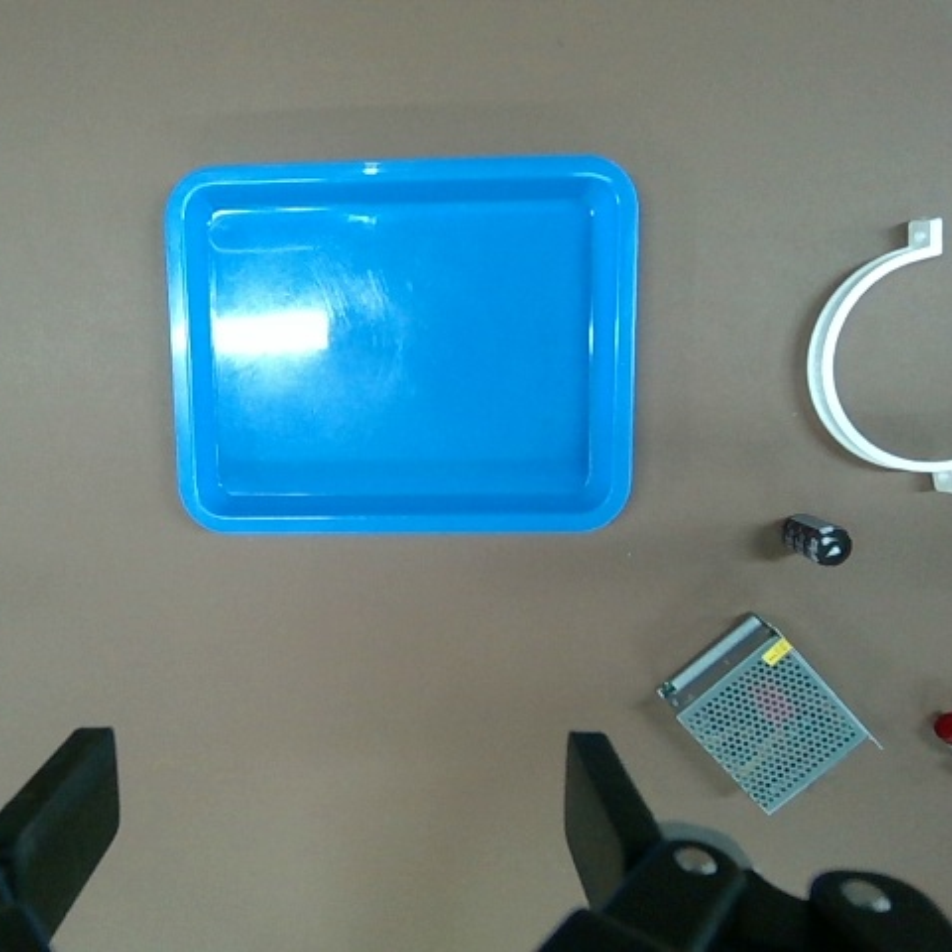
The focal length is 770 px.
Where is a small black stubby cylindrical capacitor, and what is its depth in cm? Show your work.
Pixel: (812, 536)
Edge pixels: (784, 523), (847, 555)
Size in the image = sqrt((847 - 784)**2 + (555 - 523)**2) = 71 px
True size ~ 4.9 cm
Distance = focal length * true size / size in the image = 770 * 4.9 / 71 = 53.1 cm
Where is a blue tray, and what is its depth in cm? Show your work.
Pixel: (403, 336)
Edge pixels: (172, 347), (634, 343)
Size in the image = sqrt((634 - 172)**2 + (347 - 343)**2) = 462 px
True size ~ 33.5 cm
Distance = focal length * true size / size in the image = 770 * 33.5 / 462 = 55.8 cm
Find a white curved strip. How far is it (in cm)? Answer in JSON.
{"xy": [927, 229], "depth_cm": 53.7}
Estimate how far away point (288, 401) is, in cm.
59.2
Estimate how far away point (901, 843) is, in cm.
62.4
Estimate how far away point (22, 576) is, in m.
0.622
